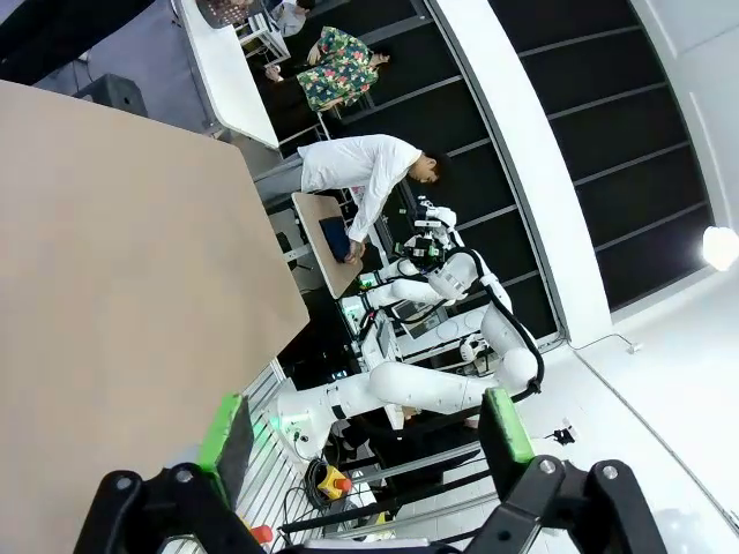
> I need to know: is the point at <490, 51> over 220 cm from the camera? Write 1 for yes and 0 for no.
1
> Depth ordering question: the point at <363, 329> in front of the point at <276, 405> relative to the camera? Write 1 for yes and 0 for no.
0
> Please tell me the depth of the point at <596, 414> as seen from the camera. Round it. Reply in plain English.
Looking through the camera, the point at <596, 414> is about 301 cm away.
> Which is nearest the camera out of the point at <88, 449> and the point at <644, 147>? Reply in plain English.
Between the point at <644, 147> and the point at <88, 449>, the nearer to the camera turns out to be the point at <88, 449>.
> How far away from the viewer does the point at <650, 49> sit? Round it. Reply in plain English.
From the lens, the point at <650, 49> is about 352 cm away.
